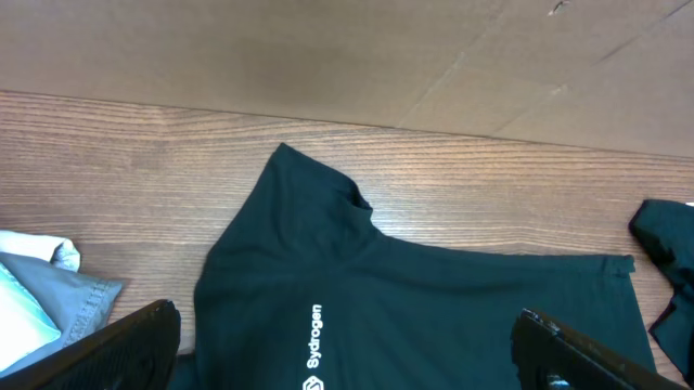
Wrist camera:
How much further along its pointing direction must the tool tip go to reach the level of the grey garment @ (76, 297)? about 6.4 in
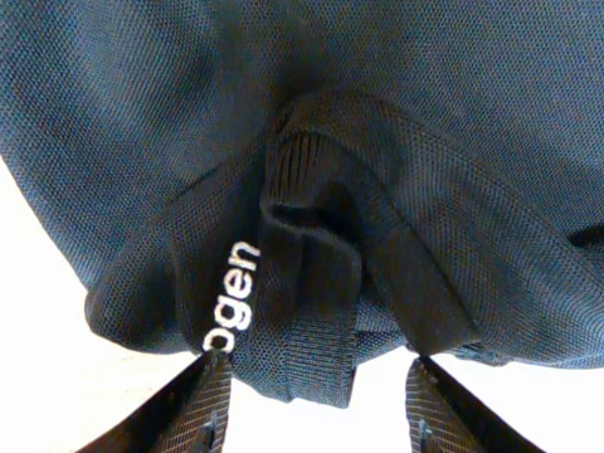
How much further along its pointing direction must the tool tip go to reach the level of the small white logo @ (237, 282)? about 0.6 in
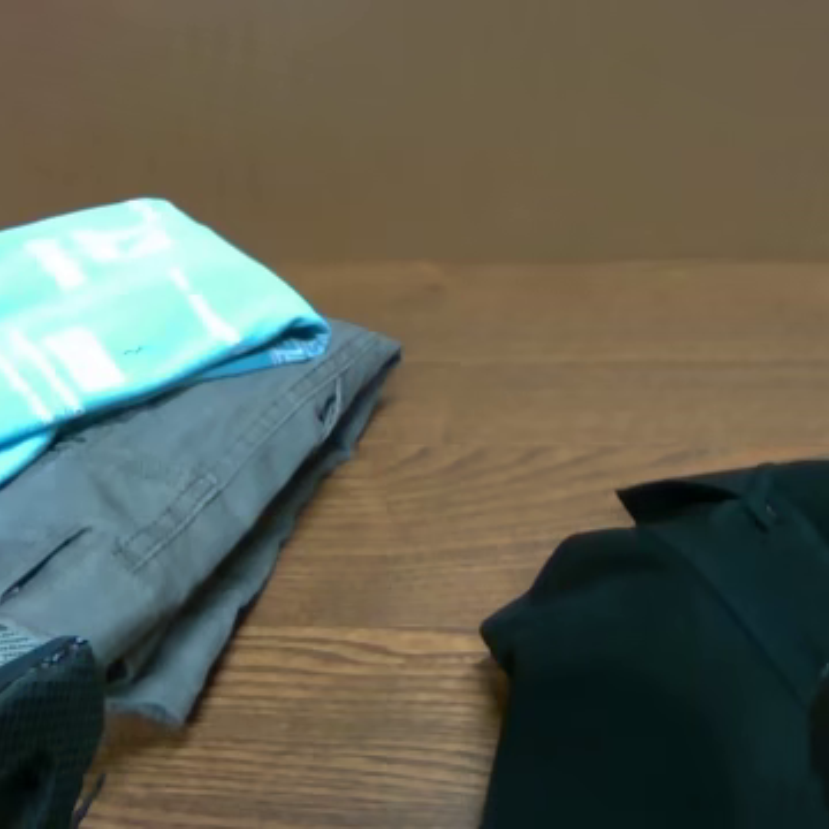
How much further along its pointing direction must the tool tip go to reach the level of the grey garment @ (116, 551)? about 5.0 in
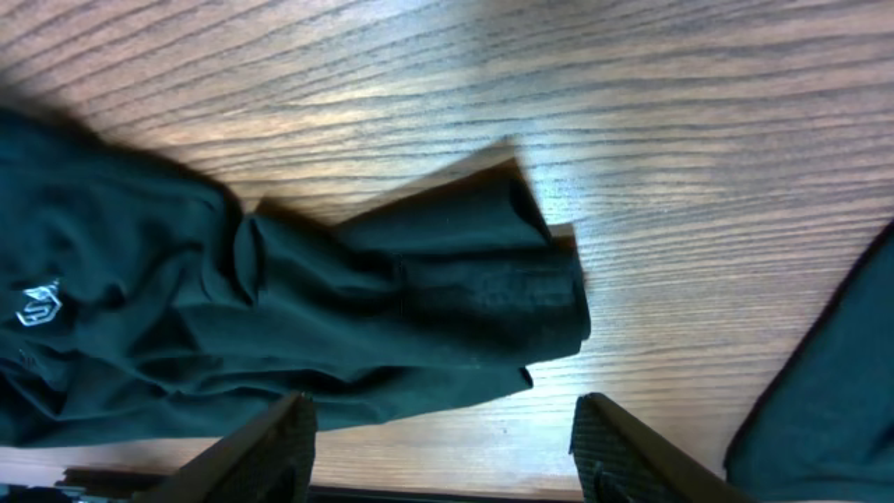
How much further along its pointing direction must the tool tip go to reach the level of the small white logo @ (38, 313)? about 5.6 in
